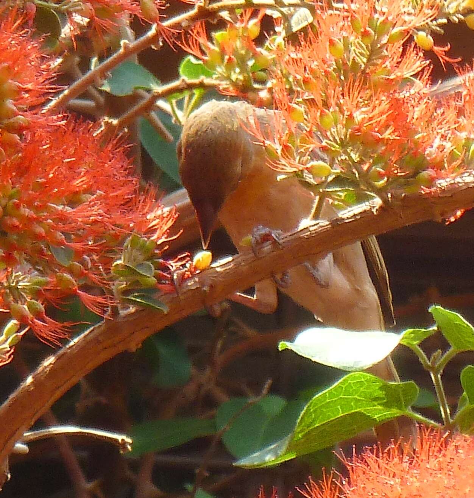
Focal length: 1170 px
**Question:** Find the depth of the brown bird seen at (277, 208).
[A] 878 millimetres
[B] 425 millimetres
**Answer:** B

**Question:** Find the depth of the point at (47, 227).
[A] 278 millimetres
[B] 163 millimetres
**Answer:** A

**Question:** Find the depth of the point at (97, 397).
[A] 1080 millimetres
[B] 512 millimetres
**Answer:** B

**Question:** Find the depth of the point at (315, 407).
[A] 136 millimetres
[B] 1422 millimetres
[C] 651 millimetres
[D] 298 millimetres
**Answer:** D

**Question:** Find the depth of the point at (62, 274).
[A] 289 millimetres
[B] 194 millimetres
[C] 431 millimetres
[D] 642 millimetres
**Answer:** A

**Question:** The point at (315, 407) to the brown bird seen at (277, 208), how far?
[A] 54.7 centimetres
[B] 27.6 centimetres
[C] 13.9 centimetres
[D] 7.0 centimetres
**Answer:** C

